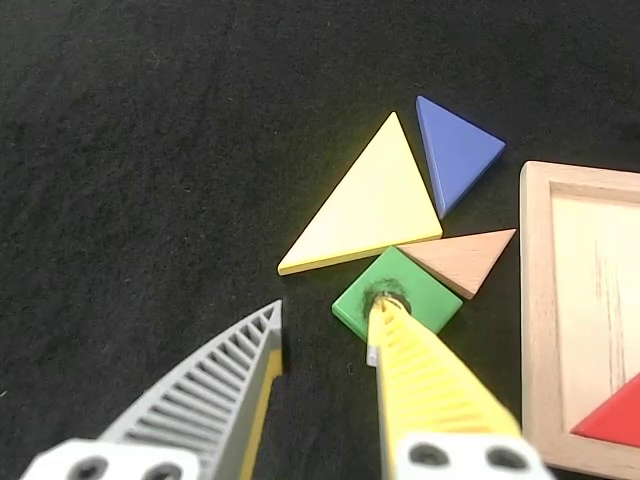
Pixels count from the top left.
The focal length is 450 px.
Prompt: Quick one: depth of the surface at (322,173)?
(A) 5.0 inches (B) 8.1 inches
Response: (B)

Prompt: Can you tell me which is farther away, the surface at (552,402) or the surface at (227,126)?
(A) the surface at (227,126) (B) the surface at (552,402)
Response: (A)

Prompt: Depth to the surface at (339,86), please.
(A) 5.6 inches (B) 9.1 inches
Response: (B)

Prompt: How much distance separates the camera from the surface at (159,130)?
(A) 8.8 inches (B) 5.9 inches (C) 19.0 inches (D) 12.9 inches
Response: (A)

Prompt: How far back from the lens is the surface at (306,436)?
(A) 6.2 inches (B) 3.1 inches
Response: (A)

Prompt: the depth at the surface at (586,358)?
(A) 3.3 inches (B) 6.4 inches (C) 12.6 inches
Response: (B)

